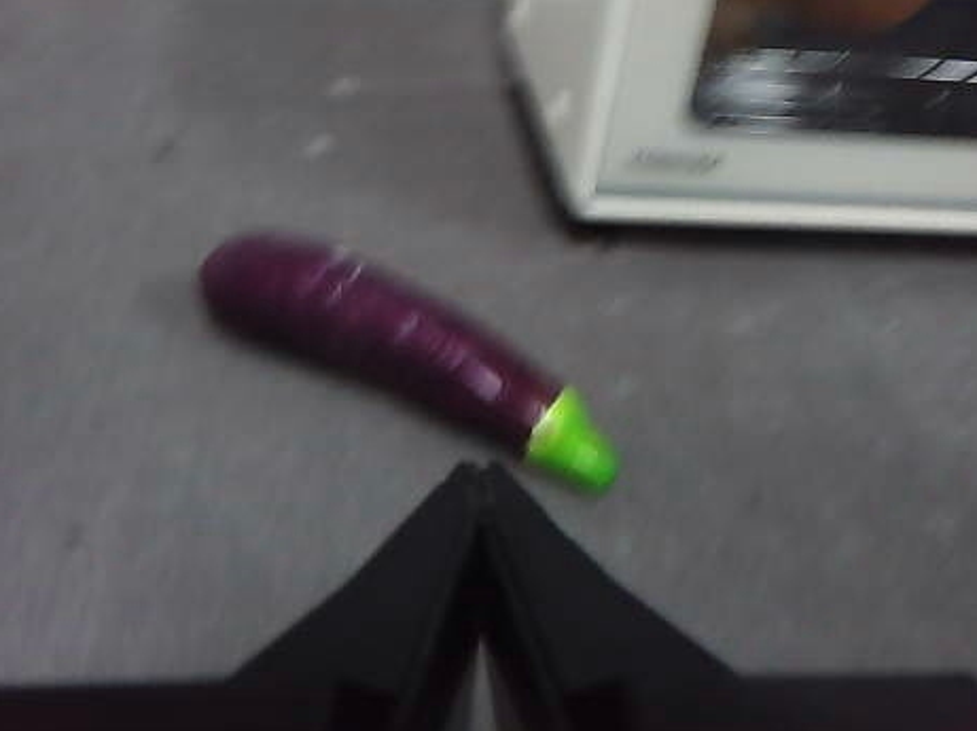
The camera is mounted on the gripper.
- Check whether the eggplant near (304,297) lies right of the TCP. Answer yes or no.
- No
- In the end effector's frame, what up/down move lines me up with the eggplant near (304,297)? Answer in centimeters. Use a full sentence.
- The TCP, moving up or down in the gripper frame to center on the eggplant near (304,297), needs to go 4.8cm down.
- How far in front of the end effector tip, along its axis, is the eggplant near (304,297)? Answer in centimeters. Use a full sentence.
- To be level with the eggplant near (304,297), the gripper must still advance 21.7cm.
